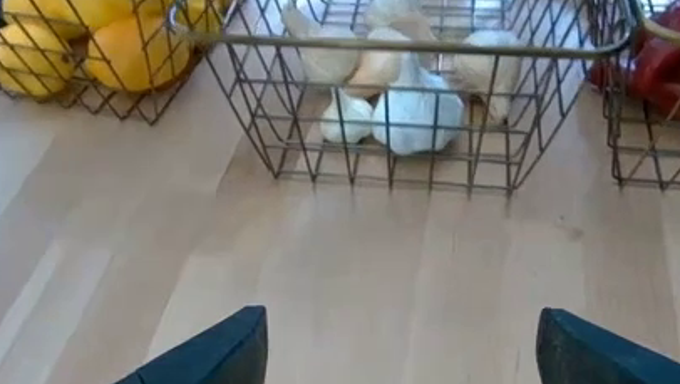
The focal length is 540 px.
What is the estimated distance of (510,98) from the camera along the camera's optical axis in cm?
38.4

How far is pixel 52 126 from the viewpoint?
0.414 meters

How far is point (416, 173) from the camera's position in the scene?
35.5 centimetres

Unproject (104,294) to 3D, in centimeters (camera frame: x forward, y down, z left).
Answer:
(31.5, 6.0, 13.7)

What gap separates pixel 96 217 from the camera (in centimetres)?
35.3

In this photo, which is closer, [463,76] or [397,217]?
[397,217]

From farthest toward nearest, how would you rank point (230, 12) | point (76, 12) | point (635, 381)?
1. point (230, 12)
2. point (76, 12)
3. point (635, 381)

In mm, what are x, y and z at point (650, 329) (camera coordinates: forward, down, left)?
(273, 72, -163)

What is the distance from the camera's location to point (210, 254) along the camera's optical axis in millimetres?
327

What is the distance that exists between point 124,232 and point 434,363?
20.7 cm

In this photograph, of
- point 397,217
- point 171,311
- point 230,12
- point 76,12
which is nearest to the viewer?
point 171,311

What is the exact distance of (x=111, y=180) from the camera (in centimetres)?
37.3

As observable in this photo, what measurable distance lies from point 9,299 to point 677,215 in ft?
1.315

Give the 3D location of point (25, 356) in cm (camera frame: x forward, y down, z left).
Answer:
(29.3, 9.0, 17.2)

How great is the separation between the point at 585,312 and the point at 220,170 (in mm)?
243

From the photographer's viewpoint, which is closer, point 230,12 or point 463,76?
point 463,76

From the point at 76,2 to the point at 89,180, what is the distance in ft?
0.426

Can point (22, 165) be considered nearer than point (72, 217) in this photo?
No

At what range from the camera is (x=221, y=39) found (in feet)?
0.859

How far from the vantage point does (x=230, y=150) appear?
383 millimetres

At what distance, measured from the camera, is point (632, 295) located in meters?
0.286

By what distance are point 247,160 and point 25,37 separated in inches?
7.56

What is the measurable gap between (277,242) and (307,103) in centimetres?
12.4
